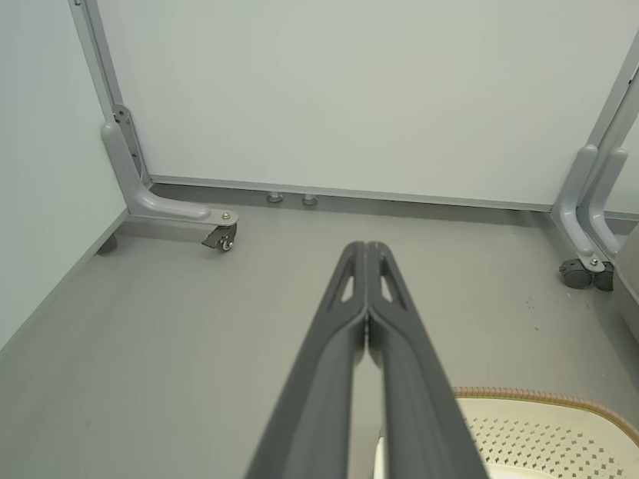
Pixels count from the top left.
I want to know how far point (278,55) is from the camera. Use cm. A rough figure will do. 70 centimetres.
Depth estimate for point (116,465), please. Use cm. A rough figure will do. I'd estimate 51 centimetres.
Please estimate how far point (344,84) lies from point (274,149). Use cm. A rough figure will do. About 20 centimetres.
If I drew a straight line from point (527,83) to point (431,142), how long would it be (cm)? A rough figure will do. Around 21 centimetres, point to point.
Tell me how far into the scene point (344,84) sits, measured from the camera. Use cm. A rough figure will do. It's 72 centimetres away.
